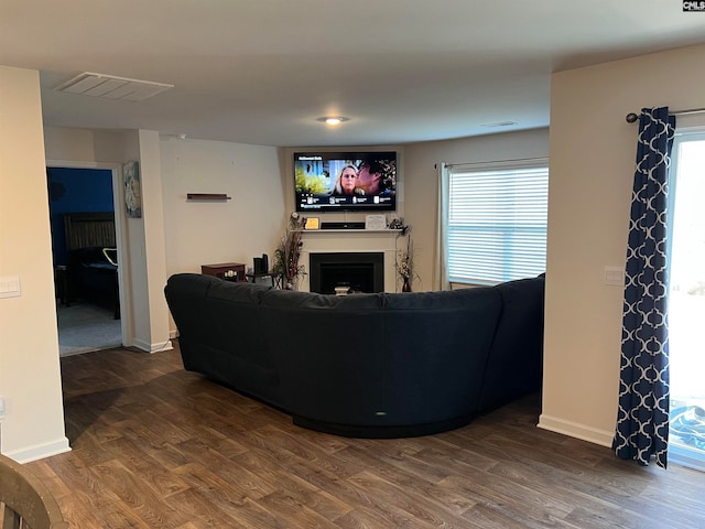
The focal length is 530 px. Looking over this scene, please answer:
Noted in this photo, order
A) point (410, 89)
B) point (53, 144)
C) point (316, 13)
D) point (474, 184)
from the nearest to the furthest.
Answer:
point (316, 13) → point (410, 89) → point (53, 144) → point (474, 184)

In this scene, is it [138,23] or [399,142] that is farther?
[399,142]

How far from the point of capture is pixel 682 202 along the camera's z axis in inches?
119

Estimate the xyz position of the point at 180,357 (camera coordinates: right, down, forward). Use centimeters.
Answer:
(-181, 98, 556)

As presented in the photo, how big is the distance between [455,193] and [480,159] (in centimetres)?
58

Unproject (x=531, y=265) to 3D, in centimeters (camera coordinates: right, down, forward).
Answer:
(212, 1, 628)

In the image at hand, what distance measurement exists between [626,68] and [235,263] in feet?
16.1

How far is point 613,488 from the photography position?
284 centimetres

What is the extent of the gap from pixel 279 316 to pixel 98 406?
72.2 inches

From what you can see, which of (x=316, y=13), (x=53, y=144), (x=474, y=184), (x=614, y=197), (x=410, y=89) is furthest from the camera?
(x=474, y=184)

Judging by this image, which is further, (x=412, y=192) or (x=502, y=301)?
(x=412, y=192)

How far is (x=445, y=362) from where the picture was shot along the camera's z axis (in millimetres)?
3414

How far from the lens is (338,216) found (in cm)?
738

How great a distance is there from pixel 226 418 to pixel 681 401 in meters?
2.99

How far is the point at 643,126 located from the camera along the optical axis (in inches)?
118

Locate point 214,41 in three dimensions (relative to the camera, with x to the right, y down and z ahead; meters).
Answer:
(-0.71, -1.14, 2.70)

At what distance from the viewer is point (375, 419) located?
3.46 meters

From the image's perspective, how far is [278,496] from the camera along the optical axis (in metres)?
2.83

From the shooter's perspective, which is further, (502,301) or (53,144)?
(53,144)

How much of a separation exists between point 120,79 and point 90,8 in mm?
1271

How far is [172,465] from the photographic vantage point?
3.19 metres

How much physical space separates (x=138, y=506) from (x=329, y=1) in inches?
103

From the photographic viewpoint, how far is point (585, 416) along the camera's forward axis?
346 cm
